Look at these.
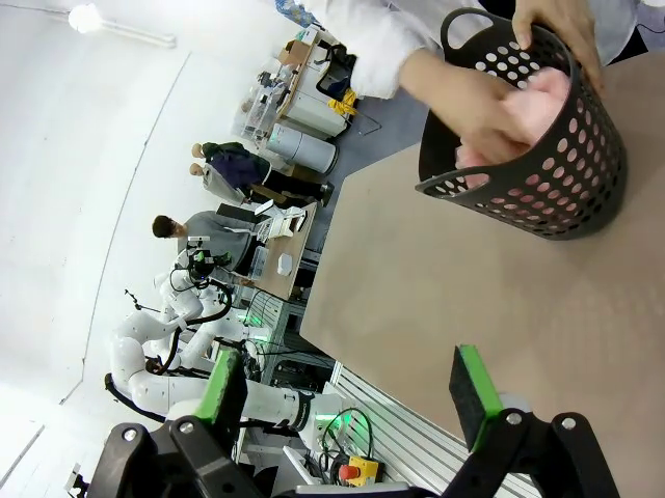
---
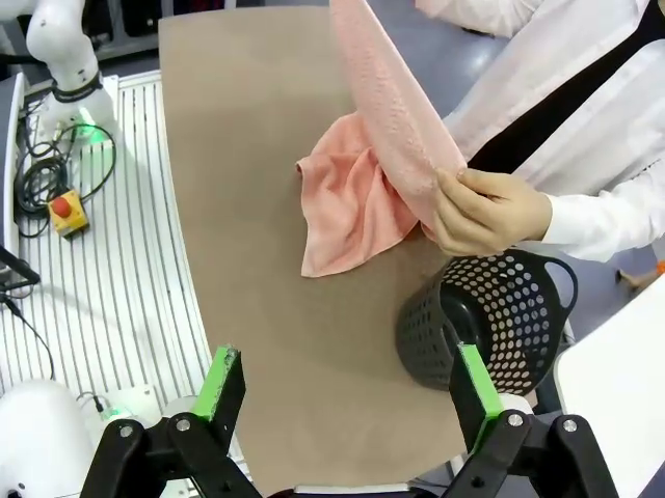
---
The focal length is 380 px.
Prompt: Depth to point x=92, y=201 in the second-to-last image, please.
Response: Roughly 3.62m.

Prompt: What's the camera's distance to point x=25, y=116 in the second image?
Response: Roughly 0.72m.

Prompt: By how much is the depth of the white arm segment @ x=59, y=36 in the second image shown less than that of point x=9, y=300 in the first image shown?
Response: 2.75m.

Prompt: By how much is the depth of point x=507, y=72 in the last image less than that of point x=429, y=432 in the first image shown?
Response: 0.11m.

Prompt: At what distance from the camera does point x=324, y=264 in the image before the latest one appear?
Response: Roughly 1.27m.

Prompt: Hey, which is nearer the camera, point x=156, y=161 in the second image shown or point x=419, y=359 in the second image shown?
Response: Point x=419, y=359 in the second image shown.

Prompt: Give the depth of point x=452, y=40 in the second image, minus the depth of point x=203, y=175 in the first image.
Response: -1.49m.

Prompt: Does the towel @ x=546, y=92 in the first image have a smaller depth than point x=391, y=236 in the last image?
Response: Yes.

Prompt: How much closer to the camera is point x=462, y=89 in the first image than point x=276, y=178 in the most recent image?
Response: 0.36m.

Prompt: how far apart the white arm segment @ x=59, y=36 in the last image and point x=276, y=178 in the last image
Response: Roughly 0.53m.

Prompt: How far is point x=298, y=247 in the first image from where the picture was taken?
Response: Roughly 2.16m.

